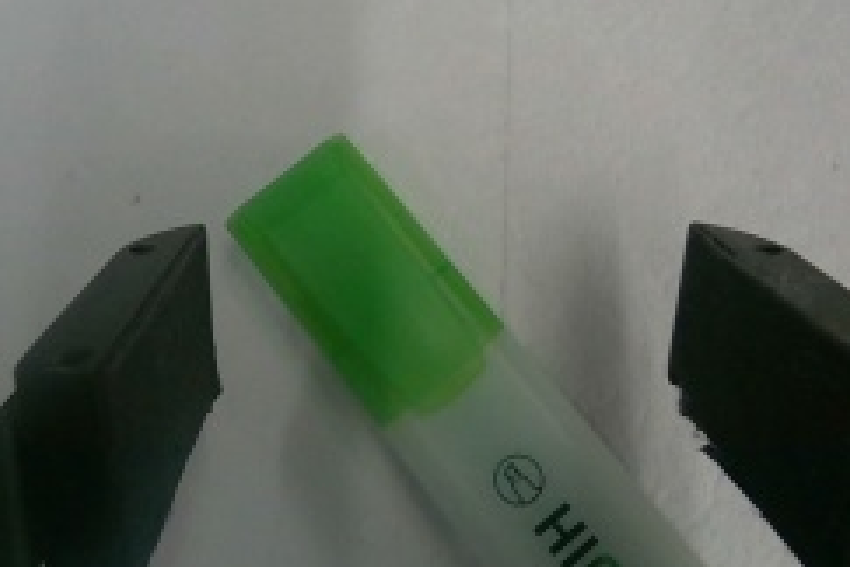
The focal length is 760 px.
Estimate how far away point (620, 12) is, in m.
0.134
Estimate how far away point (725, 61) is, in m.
0.131
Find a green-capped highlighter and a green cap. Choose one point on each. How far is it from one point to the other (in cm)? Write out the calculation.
Green-capped highlighter: at (533, 491), depth ≈ 10.6 cm
Green cap: at (376, 292), depth ≈ 11.2 cm
Difference across the image ≈ 3.5 cm
Depth difference = 11.2 − 10.6 = 0.6 cm
Straight-line distance = √(difference across the image² + depth difference²) = √(3.5² + 0.6²) = 3.6 cm
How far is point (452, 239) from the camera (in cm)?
12.9
